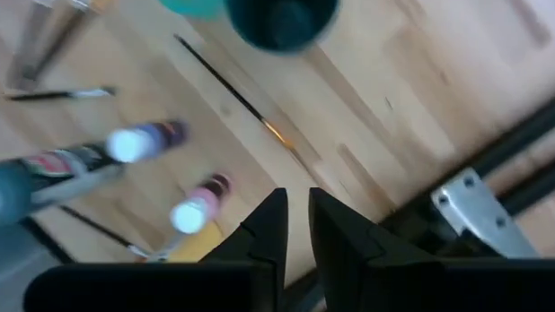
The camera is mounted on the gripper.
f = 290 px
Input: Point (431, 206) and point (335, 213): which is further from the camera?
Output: Point (431, 206).
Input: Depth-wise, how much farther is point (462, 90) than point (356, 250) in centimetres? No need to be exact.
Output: 24 cm.
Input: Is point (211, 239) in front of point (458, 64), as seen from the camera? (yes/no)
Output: No.
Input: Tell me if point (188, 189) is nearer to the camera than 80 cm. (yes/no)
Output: Yes.
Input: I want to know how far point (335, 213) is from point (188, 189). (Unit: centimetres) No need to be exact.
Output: 29 cm.
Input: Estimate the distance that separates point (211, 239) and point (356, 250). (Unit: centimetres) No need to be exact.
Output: 32 cm.
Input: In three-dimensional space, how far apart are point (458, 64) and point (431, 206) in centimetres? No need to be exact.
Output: 15 cm.
